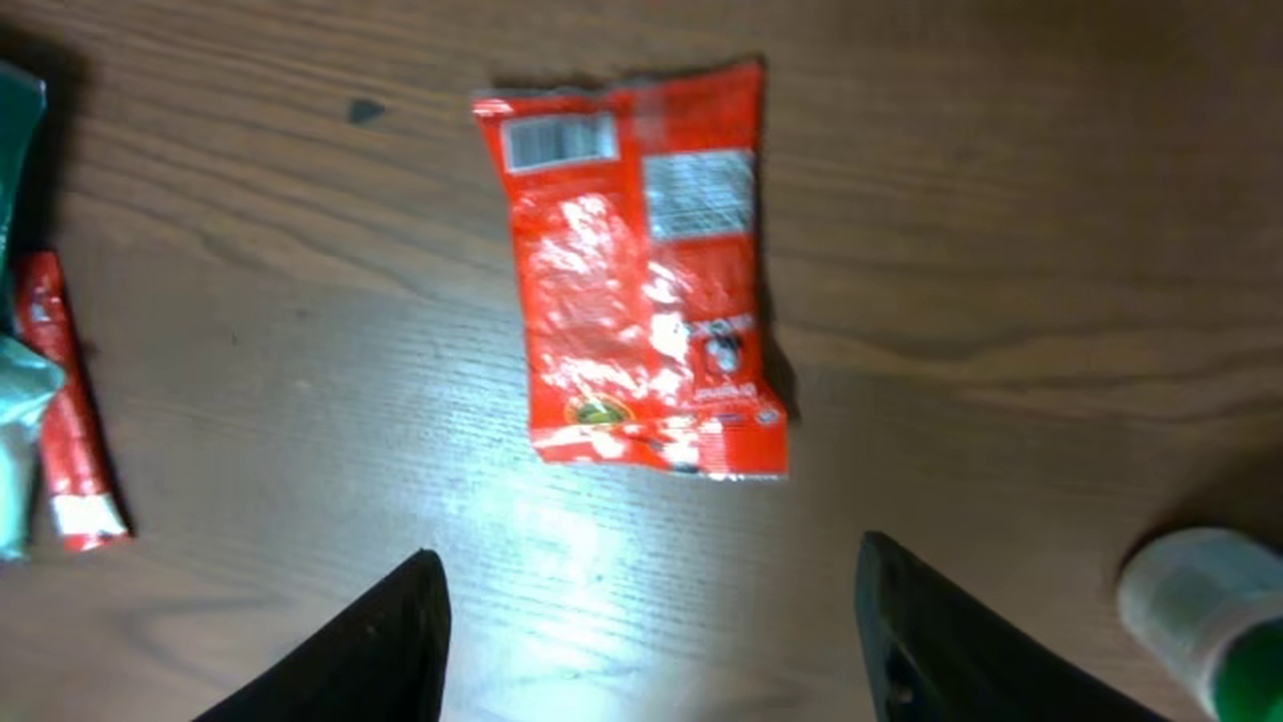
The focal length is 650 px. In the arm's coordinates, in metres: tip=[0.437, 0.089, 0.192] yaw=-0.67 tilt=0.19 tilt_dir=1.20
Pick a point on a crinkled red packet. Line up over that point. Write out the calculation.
Crinkled red packet: pixel (626, 161)
Where the gripper would land: (662, 337)
Offset right in the picture ≈ -0.015 m
Offset up in the picture ≈ 0.069 m
Picture right, in the arm's axes = (cos(yaw), sin(yaw)) = (cos(-0.67), sin(-0.67)) = (0.784, -0.621)
Picture up, in the arm's axes = (-sin(yaw), cos(yaw)) = (0.621, 0.784)
Move = offset right × picture right + offset up × picture up = -0.015 × (0.784, -0.621) + 0.069 × (0.621, 0.784) = (0.031, 0.063) m
Goal = tip + move = (0.437, 0.089) + (0.031, 0.063) = (0.468, 0.152) m
Length of the move = √(0.031² + 0.063²) = 0.070 m
Lined up before the move (within 0.02 m)? 0.070 ≥ 0.02, so no
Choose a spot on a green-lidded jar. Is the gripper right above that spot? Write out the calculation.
Green-lidded jar: pixel (1199, 584)
Where the gripper would land: (662, 337)
Offset right in the picture ≈ 0.229 m
Offset up in the picture ≈ -0.102 m
Picture right, in the arm's axes = (cos(yaw), sin(yaw)) = (cos(-0.67), sin(-0.67)) = (0.784, -0.621)
Picture up, in the arm's axes = (-sin(yaw), cos(yaw)) = (0.621, 0.784)
Move = offset right × picture right + offset up × picture up = 0.229 × (0.784, -0.621) + (-0.102) × (0.621, 0.784) = (0.116, -0.222) m
Goal = tip + move = (0.437, 0.089) + (0.116, -0.222) = (0.553, -0.133) m
Length of the move = √(0.116² + (-0.222)²) = 0.250 m
Lined up (within 0.02 m)? 0.250 ≥ 0.02, so no
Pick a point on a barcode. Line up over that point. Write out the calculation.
Barcode: pixel (550, 141)
Where the gripper would land: (662, 337)
Offset right in the picture ≈ -0.044 m
Offset up in the picture ≈ 0.077 m
Picture right, in the arm's axes = (cos(yaw), sin(yaw)) = (cos(-0.67), sin(-0.67)) = (0.784, -0.621)
Picture up, in the arm's axes = (-sin(yaw), cos(yaw)) = (0.621, 0.784)
Move = offset right × picture right + offset up × picture up = -0.044 × (0.784, -0.621) + 0.077 × (0.621, 0.784) = (0.013, 0.088) m
Goal = tip + move = (0.437, 0.089) + (0.013, 0.088) = (0.450, 0.177) m
Length of the move = √(0.013² + 0.088²) = 0.089 m
Lined up before the move (within 0.02 m)? 0.089 ≥ 0.02, so no
